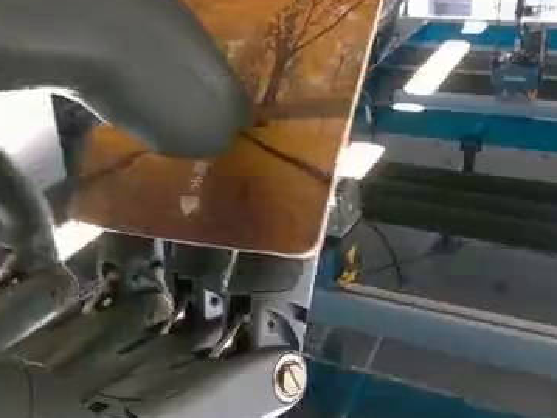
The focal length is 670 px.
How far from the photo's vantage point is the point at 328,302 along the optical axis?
2412 mm

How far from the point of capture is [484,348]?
7.406 ft

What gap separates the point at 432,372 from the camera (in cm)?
236.9

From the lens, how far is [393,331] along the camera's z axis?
92.97 inches

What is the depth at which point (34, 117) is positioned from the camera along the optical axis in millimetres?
3638

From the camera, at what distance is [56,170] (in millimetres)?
3806

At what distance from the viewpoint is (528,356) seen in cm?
220.9

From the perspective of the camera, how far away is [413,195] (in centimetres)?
320.3
